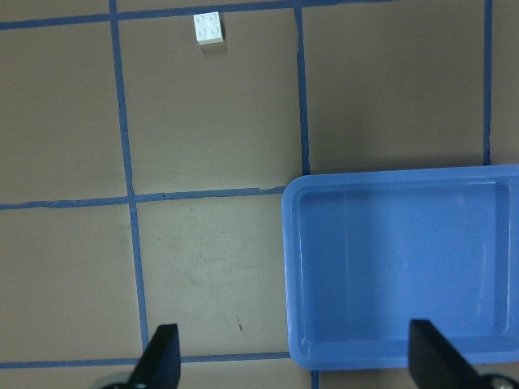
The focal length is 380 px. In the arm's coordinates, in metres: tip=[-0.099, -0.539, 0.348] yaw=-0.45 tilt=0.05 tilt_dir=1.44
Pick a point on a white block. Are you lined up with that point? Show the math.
White block: pixel (208, 27)
Going straight down, the gripper lands at: (276, 219)
Gap right in the picture ≈ -0.082 m
Gap up in the picture ≈ 0.248 m
Picture right, in the arm's axes = (cos(yaw), sin(yaw)) = (cos(-0.45), sin(-0.45)) = (0.900, -0.435)
Picture up, in the arm's axes = (-sin(yaw), cos(yaw)) = (0.435, 0.900)
Move = gap right × picture right + gap up × picture up = -0.082 × (0.900, -0.435) + 0.248 × (0.435, 0.900) = (0.034, 0.259) m
Target = tip + move = (-0.099, -0.539) + (0.034, 0.259) = (-0.065, -0.280) m
Length of the move = √(0.034² + 0.259²) = 0.261 m
Lined up (within 0.02 m)? 0.261 ≥ 0.02, so no
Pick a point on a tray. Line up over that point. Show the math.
Tray: pixel (386, 249)
Going straight down, the gripper lands at: (276, 219)
Gap right in the picture ≈ 0.149 m
Gap up in the picture ≈ -0.042 m
Picture right, in the arm's axes = (cos(yaw), sin(yaw)) = (cos(-0.45), sin(-0.45)) = (0.900, -0.435)
Picture up, in the arm's axes = (-sin(yaw), cos(yaw)) = (0.435, 0.900)
Move = gap right × picture right + gap up × picture up = 0.149 × (0.900, -0.435) + (-0.042) × (0.435, 0.900) = (0.116, -0.103) m
Target = tip + move = (-0.099, -0.539) + (0.116, -0.103) = (0.017, -0.642) m
Length of the move = √(0.116² + (-0.103)²) = 0.155 m
Lined up before the move (within 0.02 m)? 0.155 ≥ 0.02, so no
